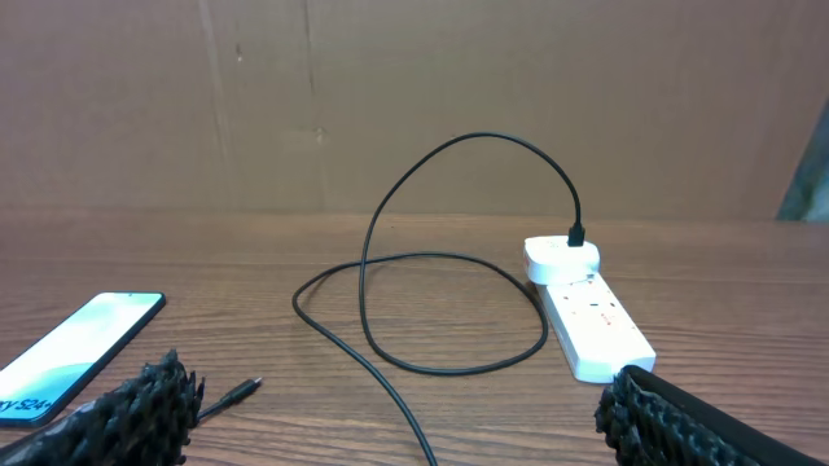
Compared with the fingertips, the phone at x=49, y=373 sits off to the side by 29.2 cm to the left.
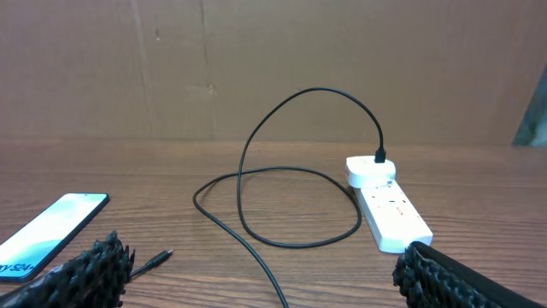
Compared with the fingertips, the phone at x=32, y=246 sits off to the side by 29.2 cm to the left.
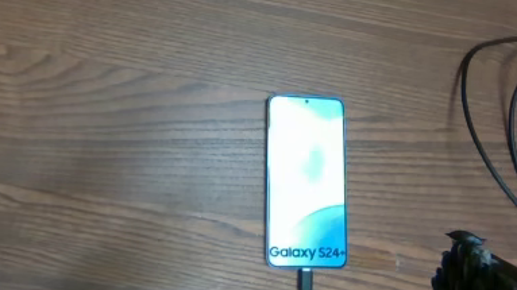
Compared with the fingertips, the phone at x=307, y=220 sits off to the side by 9.5 cm to the right.
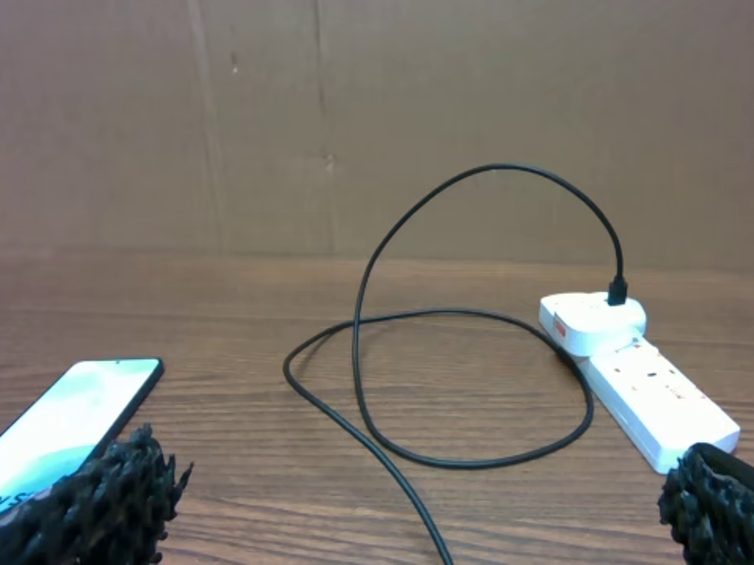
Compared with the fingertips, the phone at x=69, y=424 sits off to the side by 25.8 cm to the left.
